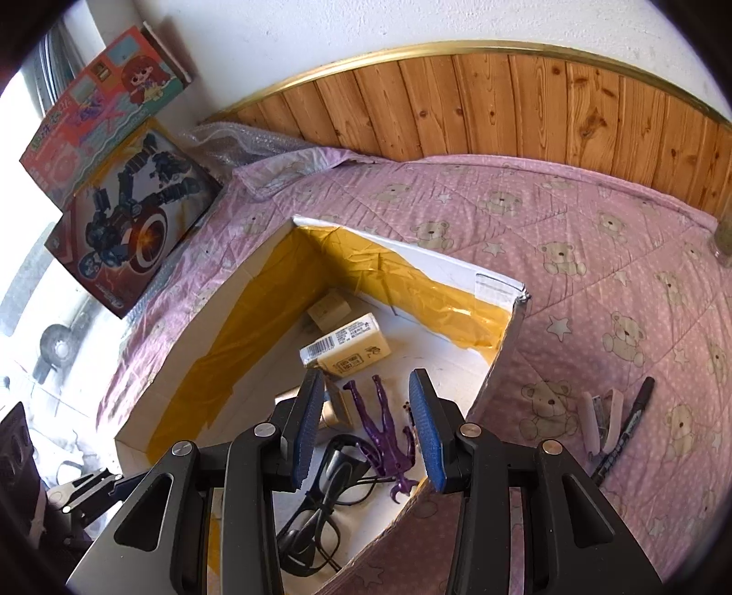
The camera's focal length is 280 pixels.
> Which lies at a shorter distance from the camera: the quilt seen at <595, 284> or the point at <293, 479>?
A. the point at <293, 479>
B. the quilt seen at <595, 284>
A
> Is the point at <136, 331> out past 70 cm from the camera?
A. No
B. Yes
A
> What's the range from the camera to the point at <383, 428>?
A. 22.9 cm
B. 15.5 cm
A
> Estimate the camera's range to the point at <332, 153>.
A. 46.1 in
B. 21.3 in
B
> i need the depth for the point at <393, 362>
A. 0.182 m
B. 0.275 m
B
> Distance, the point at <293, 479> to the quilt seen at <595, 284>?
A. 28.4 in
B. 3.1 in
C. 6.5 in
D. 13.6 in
D
